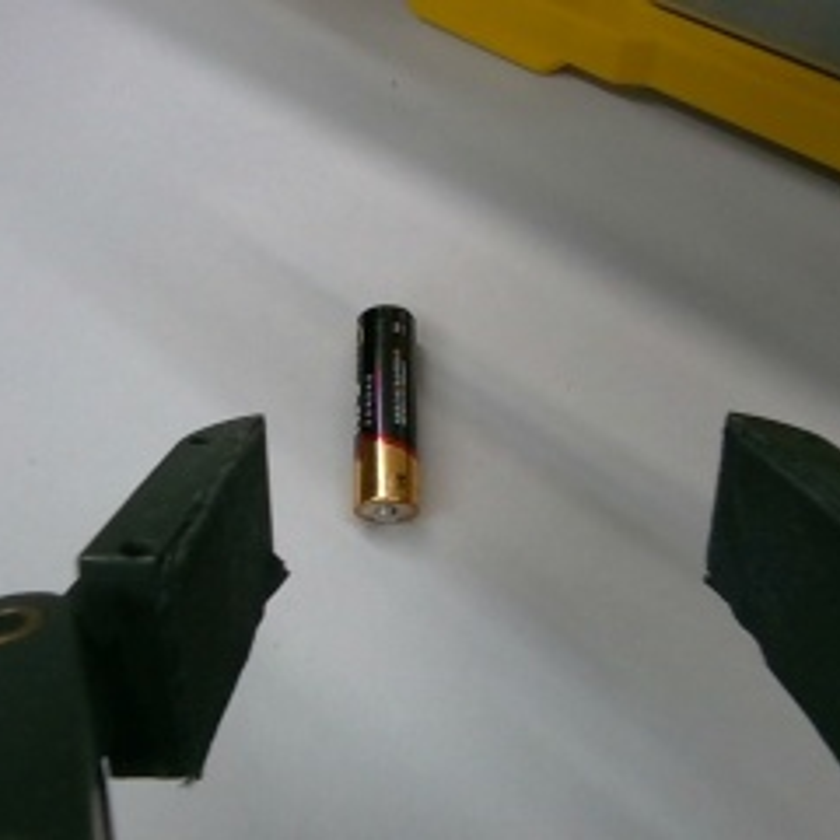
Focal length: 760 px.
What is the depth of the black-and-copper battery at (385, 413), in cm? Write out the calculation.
Physical span ≈ 1.2 cm
Endpoints: (358, 413), (414, 413)
Span in the image = 414 - 358 = 56 px
Distance = focal length × physical span / span in the image = 760 × 1.2 / 56 = 16.3 cm
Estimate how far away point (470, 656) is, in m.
0.151
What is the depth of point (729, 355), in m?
0.177
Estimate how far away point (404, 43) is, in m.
0.237
